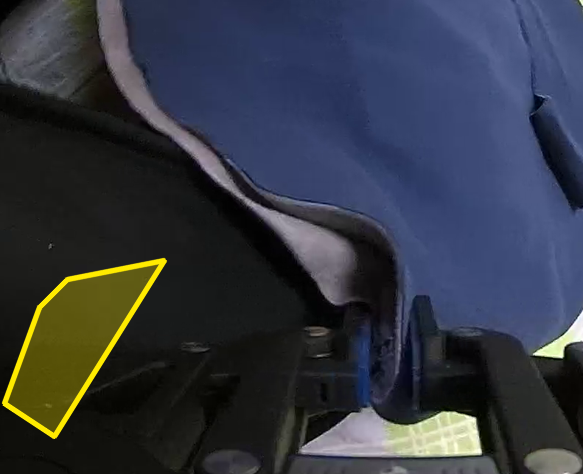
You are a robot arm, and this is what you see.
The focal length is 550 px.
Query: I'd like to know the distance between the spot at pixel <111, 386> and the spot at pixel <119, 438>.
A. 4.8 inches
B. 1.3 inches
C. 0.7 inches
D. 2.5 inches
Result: C
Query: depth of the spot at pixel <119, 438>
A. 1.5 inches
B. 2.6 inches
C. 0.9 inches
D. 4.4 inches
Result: B
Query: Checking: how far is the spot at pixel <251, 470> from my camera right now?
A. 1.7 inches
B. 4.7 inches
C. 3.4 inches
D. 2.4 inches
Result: D
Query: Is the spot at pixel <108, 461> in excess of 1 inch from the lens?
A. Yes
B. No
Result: A
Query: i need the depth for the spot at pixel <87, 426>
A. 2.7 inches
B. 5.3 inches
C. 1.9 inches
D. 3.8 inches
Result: A
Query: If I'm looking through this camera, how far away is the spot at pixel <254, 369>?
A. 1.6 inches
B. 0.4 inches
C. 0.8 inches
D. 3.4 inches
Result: D
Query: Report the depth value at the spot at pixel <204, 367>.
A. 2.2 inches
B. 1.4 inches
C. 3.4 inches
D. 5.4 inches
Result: C
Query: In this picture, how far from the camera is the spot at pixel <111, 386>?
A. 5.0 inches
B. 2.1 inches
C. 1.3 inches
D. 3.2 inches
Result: D
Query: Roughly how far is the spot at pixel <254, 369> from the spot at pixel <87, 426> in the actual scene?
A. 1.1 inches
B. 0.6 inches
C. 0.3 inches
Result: A
